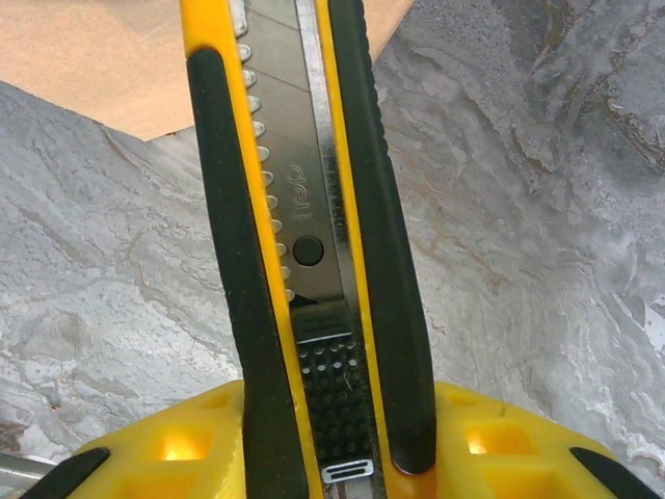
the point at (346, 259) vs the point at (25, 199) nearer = the point at (346, 259)
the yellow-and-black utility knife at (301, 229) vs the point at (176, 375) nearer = the yellow-and-black utility knife at (301, 229)
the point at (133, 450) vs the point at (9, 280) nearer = the point at (133, 450)
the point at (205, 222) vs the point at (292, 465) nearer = the point at (292, 465)
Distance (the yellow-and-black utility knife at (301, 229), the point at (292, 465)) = 0.044 m
